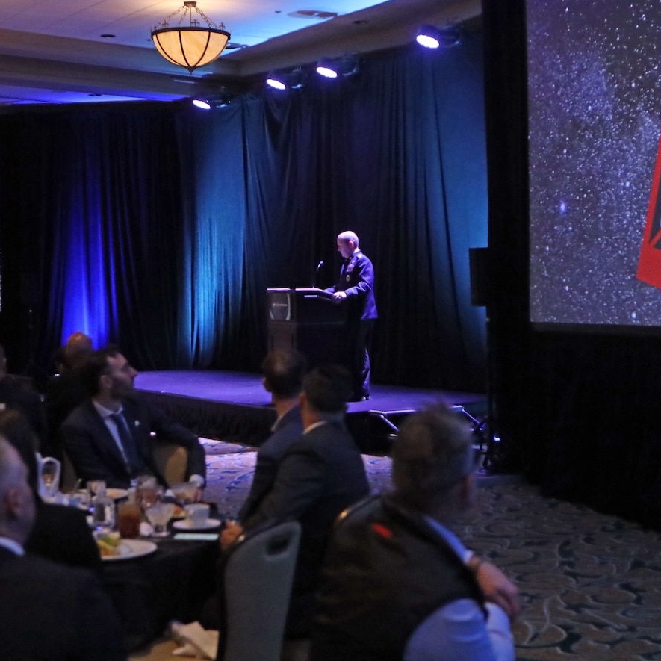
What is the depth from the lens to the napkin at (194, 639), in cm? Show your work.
Opposite edges: (171, 636), (219, 636)
Physical size parallel to the image plane ≈ 14.2 cm
Size in the image = 219 − 171 = 48 px
Focal length ≈ 1180 px
Distance from the camera = focal length × physical size / size in the image = 1180 × 14.2 / 48 = 349.1 cm
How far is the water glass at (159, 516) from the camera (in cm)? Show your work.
Opposite edges: (160, 500), (160, 536)
Physical size parallel to the image plane ≈ 10.9 cm
Size in the image = 536 − 500 = 36 px
Distance from the camera = focal length × physical size / size in the image = 1180 × 10.9 / 36 = 357.3 cm
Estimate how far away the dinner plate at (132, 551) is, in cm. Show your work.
Opposite edges: (102, 553), (157, 548)
Physical size parallel to the image plane ≈ 15.6 cm
Size in the image = √((157 − 102)² + (553 − 548)²) = 55 px
Distance from the camera = focal length × physical size / size in the image = 1180 × 15.6 / 55 = 334.7 cm
